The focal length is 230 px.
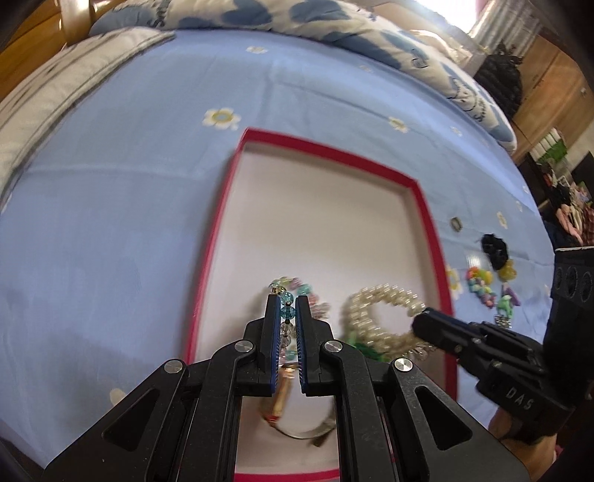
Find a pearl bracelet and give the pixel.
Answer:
(382,297)

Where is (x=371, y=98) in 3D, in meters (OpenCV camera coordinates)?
(0.176, -0.302, 0.381)

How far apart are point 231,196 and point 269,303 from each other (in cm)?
12.0

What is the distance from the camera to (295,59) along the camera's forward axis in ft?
1.271

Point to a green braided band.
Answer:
(362,347)

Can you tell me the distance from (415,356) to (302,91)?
38.9 centimetres

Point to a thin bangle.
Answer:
[304,434]

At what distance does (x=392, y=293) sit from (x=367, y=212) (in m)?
0.099

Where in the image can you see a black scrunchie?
[494, 247]

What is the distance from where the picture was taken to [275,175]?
0.220 metres

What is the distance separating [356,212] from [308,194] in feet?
0.175

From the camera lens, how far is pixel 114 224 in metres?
0.154

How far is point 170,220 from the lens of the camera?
0.559ft

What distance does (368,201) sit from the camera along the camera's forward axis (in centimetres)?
23.8

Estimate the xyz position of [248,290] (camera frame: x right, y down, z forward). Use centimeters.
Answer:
(-2.7, 3.3, 16.2)

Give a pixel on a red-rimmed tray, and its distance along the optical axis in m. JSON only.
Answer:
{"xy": [334, 152], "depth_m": 0.232}

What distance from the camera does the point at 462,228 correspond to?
0.904ft

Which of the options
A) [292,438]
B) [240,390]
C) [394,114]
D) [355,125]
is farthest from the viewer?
[394,114]

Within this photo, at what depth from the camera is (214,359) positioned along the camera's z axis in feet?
0.223

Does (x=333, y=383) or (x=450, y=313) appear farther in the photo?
(x=450, y=313)

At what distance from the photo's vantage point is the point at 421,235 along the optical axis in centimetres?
22.7

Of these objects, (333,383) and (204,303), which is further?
(204,303)
